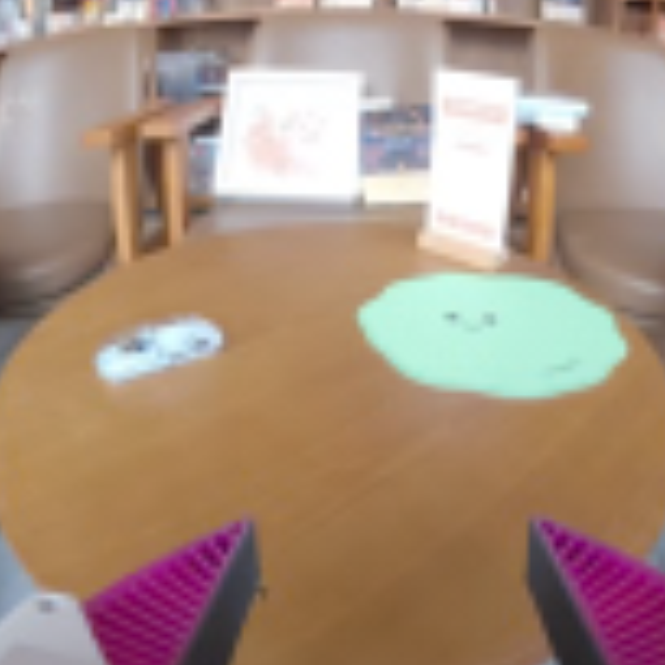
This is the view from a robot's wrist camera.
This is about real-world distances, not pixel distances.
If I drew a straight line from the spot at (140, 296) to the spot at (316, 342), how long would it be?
about 215 millimeters
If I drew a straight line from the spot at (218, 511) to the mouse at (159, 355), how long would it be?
about 176 millimeters
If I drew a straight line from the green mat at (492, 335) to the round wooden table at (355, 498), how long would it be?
about 233 millimeters
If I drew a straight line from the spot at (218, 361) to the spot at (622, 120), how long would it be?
about 1112 millimeters
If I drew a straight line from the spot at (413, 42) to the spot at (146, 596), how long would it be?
about 1261 millimeters
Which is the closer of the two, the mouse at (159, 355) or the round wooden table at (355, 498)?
the round wooden table
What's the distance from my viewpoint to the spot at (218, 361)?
about 490 millimeters
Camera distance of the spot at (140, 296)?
about 594 millimeters
